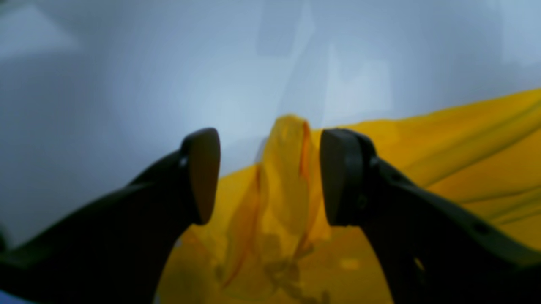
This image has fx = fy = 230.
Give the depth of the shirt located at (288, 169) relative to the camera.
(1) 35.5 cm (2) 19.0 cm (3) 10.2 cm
2

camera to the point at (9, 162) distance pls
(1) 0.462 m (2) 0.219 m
2

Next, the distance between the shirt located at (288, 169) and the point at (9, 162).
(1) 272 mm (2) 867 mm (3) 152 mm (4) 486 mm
1

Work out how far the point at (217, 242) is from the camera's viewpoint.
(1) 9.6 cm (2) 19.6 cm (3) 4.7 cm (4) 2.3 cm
2

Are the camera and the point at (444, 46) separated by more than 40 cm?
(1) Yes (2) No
2

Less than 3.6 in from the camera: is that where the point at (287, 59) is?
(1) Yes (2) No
2

